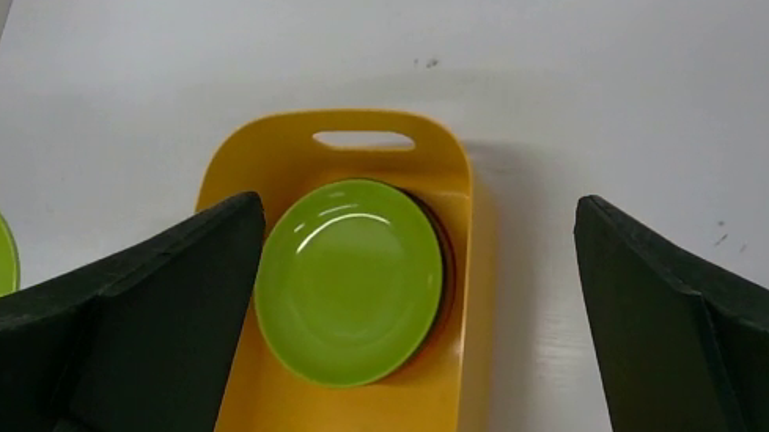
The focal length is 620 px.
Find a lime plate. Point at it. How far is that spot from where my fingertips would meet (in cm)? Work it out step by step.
Where the fingertips would meet: at (415, 208), depth ≈ 14.9 cm
Lime plate: at (351, 270), depth ≈ 46.1 cm
Ahead = object depth - fingertip depth = 46.1 - 14.9 = 31.2 cm
Right of the fingertips ≈ -6.0 cm
Down from the fingertips ≈ 8.7 cm
Total distance = √(ahead² + right² + down²) = √(31.2² + (-6.0)² + 8.7²) = 32.9 cm
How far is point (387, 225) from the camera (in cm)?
46.0
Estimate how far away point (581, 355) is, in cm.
43.7
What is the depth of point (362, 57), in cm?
57.5
